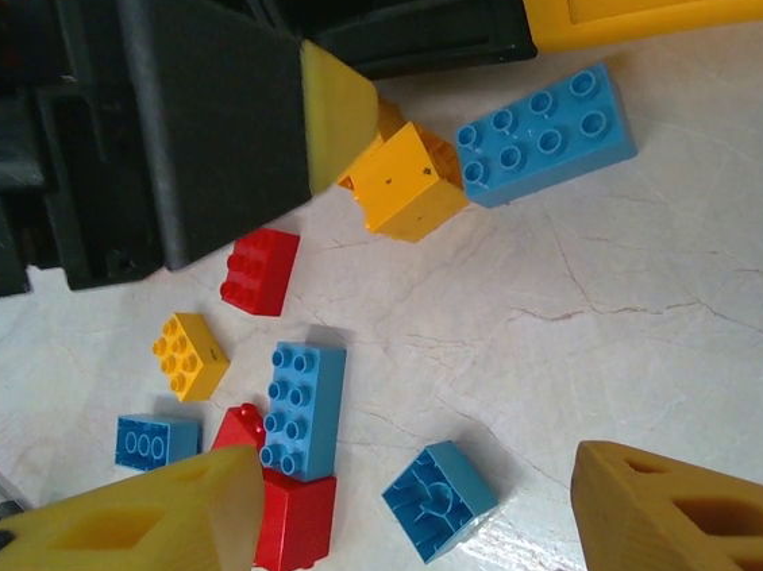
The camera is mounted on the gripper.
Input: In gripper-forward terms, how far away is the long blue lego near [304, 408] from the tips? Tell me briefly.
Output: Around 133 millimetres forward.
Input: How far does the hand have to reach forward to get level with the red lego near [259, 272]? Tell me briefly.
Output: 190 millimetres along the approach axis.
Input: Would you say the long blue lego near [304, 408] is left or right of the gripper? Tell me briefly.
Output: Hmm, left.
Input: Is the red lego near [259, 272] located at the right of the gripper, in this picture? Answer yes or no.
Output: no
Input: distance left right from fingers to the yellow four-stud lego near [191, 355]? Reply in plain English.
Output: 132 millimetres left to line up with the yellow four-stud lego near [191, 355].
Input: how much further forward from the jaw tips to the yellow four-stud lego near [191, 355]
Tell me briefly.
Output: 193 millimetres along the approach axis.
